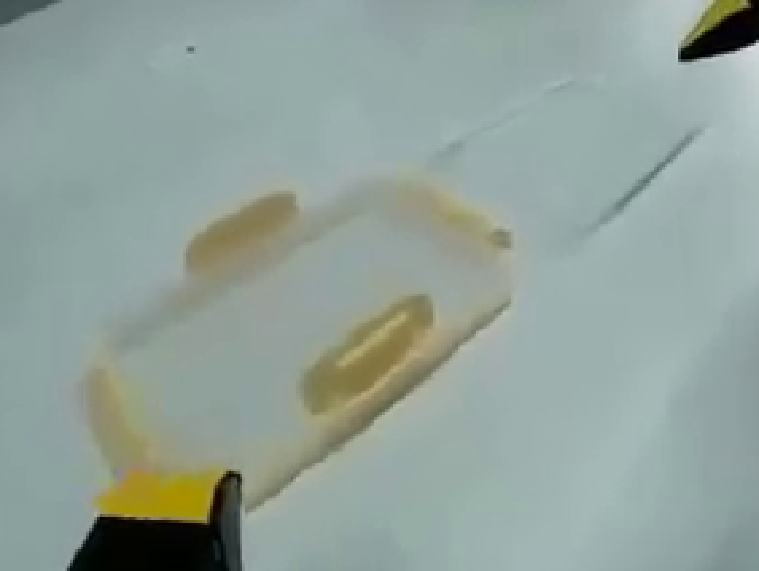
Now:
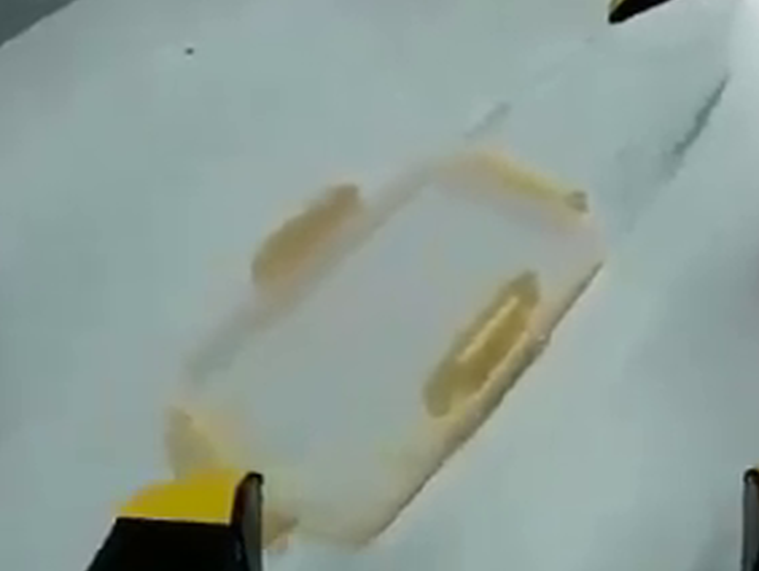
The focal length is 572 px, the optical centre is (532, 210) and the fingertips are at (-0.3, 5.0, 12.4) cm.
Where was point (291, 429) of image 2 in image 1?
[194, 405]
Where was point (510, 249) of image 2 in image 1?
[423, 273]
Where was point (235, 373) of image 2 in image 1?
[152, 348]
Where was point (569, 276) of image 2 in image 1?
[475, 306]
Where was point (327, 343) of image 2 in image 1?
[239, 334]
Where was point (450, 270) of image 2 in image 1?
[366, 285]
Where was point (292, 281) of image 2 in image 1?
[220, 274]
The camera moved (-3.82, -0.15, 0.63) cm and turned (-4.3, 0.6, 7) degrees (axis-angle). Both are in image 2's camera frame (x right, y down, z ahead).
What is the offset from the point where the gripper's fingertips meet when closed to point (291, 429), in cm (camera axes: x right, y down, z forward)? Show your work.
Match in image 1: (194, 405)
Lens distortion: too large to triangulate
Estimated depth ≈ 18.6 cm
Right of the camera ≈ -8.9 cm
Down from the camera ≈ 8.0 cm
From the fingertips = (right, down, depth) - fingertips = (-8.9, 8.0, 18.6) - (-0.3, 5.0, 12.4) = (-8.6, 3.0, 6.2) cm
If I closed now, would that point be between the fingertips? no
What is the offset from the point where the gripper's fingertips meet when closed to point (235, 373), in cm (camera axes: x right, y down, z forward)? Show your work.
Match in image 1: (152, 348)
Lens distortion: too large to triangulate
Estimated depth ≈ 20.3 cm
Right of the camera ≈ -12.1 cm
Down from the camera ≈ 6.6 cm
From the fingertips = (right, down, depth) - fingertips = (-12.1, 6.6, 20.3) - (-0.3, 5.0, 12.4) = (-11.8, 1.6, 7.9) cm
If I closed now, would that point be between the fingertips? no
